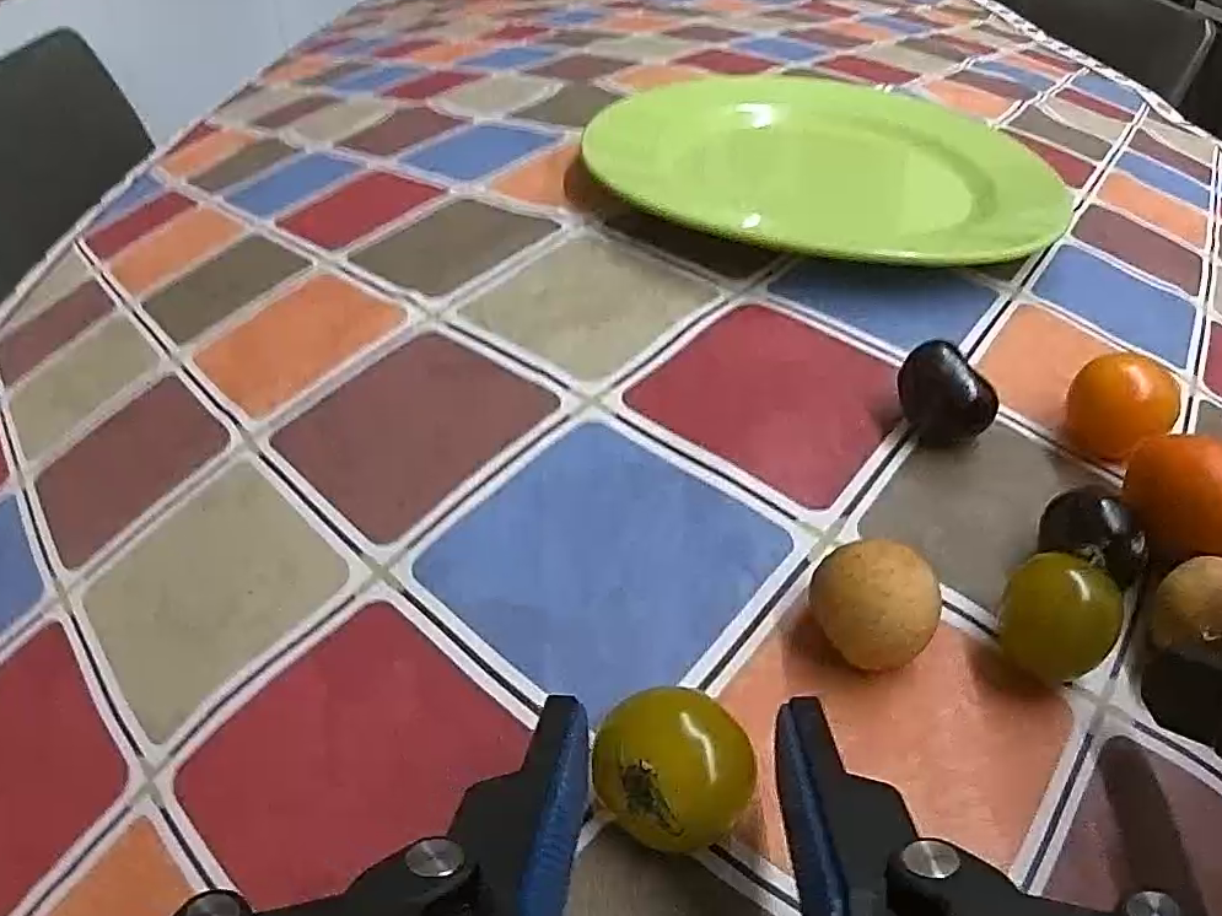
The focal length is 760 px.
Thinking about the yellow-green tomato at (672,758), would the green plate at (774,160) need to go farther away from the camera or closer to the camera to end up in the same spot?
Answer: Closer.
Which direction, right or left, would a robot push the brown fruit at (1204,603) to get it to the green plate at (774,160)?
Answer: Left.
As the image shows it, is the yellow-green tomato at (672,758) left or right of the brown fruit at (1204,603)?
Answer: Left.
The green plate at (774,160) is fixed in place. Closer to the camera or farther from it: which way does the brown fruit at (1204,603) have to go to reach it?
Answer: Farther.
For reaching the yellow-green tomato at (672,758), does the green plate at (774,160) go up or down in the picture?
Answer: Down.
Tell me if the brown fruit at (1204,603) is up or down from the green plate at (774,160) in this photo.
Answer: Down.
